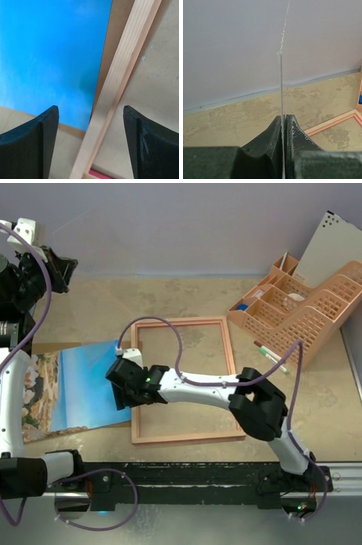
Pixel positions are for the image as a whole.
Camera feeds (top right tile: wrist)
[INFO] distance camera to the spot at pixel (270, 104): 66.3 cm
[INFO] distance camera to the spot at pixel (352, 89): 71.6 cm
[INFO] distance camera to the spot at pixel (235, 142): 56.0 cm
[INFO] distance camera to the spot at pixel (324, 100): 67.3 cm
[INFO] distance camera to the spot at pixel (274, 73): 67.2 cm
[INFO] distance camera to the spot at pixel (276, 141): 8.6 cm
